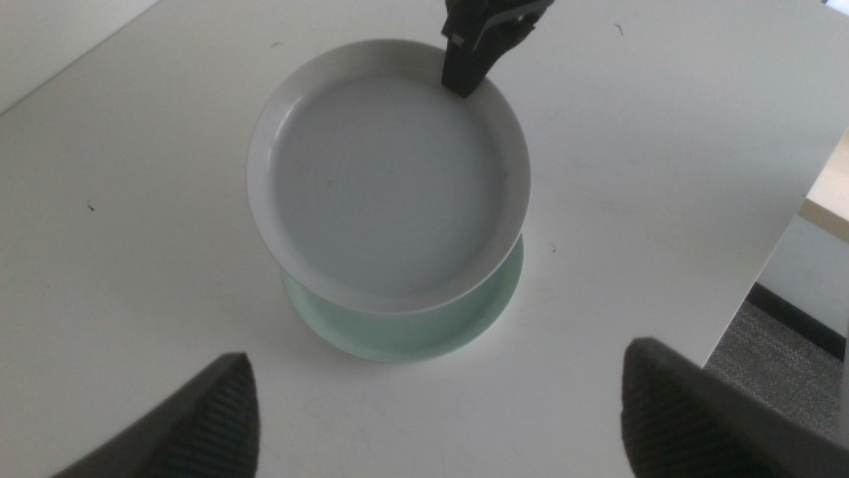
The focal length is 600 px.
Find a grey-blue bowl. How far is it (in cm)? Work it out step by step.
Location: (389, 175)
Edge pixels: (247, 177), (529, 177)
Apparent size = 529 - 247 = 282 px
Real size ≈ 17.8 cm
Depth = focal length × real size / apparent size = 600 × 17.8 / 282 = 37.9 cm
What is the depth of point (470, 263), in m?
0.378
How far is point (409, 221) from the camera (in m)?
0.387
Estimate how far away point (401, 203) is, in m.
0.390
